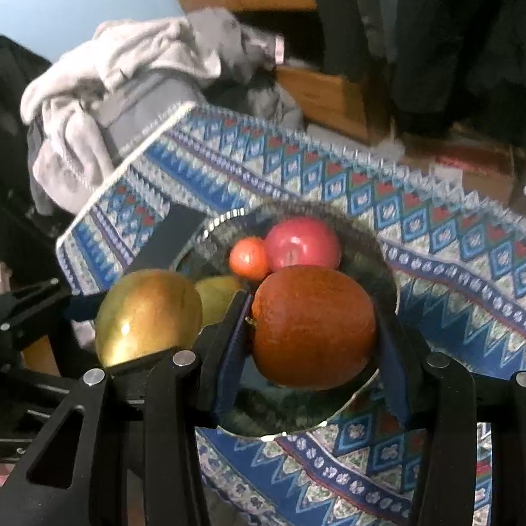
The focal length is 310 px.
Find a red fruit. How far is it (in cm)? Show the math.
Pixel: (295, 241)
Opposite edges: (265, 244), (339, 242)
Size in pixels = sqrt((339 - 265)**2 + (244 - 242)**2) = 74 px
Actual size ~ 7.1 cm
Depth = focal length * actual size / size in pixels = 310 * 7.1 / 74 = 29.7 cm
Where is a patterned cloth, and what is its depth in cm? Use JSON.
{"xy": [499, 293], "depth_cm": 25.0}
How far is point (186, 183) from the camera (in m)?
0.462
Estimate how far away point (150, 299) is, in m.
0.149
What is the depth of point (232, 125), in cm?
47.9
